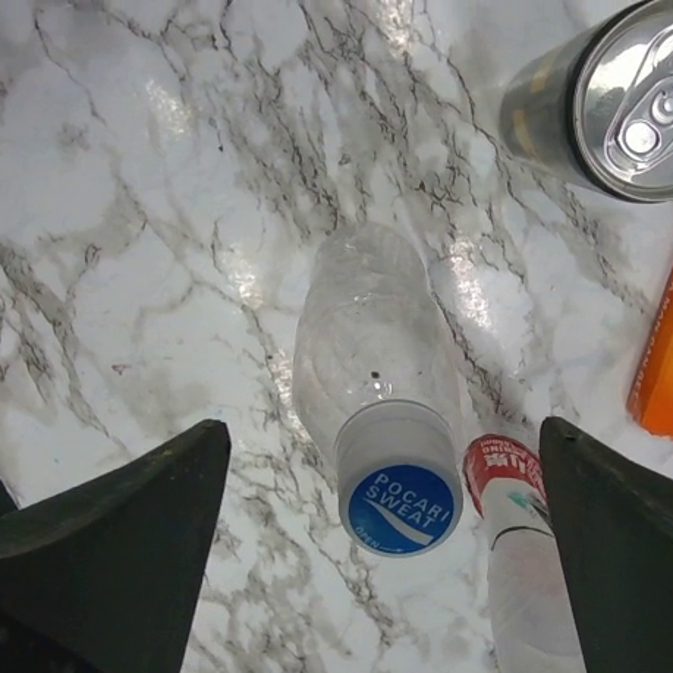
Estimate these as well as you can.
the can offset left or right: 7.4 centimetres right
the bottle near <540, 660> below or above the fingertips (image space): below
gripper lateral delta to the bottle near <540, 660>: 5.3 centimetres right
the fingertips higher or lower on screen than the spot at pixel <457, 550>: higher
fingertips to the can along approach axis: 7.6 centimetres
